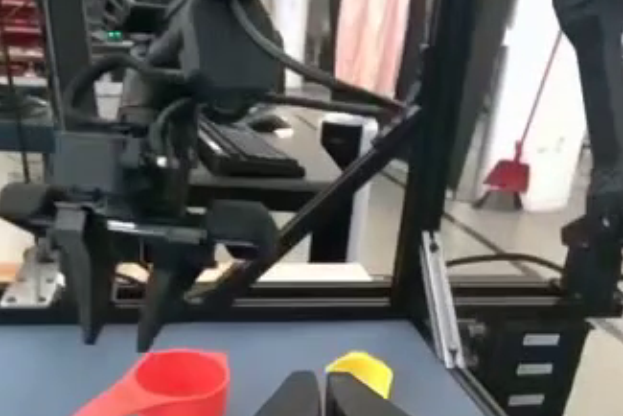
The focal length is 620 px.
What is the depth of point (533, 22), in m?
3.587
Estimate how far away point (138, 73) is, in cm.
39.7
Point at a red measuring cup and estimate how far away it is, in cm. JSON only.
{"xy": [165, 407], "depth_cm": 45.7}
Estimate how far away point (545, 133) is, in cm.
382.7
